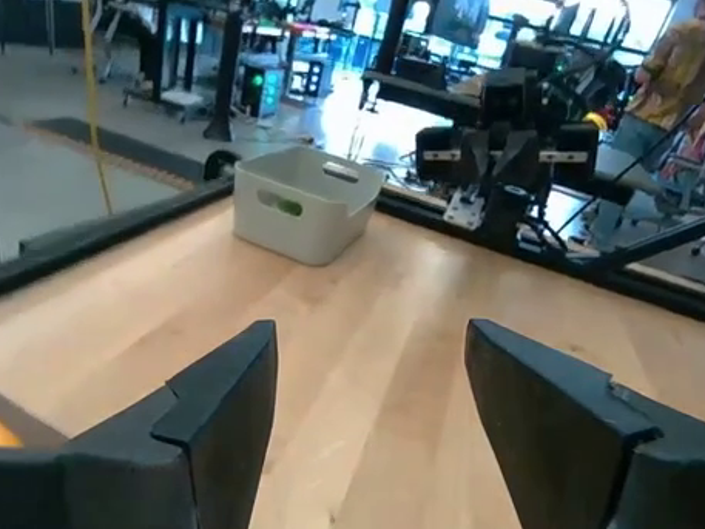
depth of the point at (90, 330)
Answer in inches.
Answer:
14.6in
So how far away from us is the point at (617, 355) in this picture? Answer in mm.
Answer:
556mm
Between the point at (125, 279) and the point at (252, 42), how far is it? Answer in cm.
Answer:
464.8cm
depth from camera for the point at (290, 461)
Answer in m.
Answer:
0.310m
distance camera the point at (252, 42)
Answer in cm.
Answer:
454.6cm
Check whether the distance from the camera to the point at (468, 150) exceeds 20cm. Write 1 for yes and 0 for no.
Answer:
1
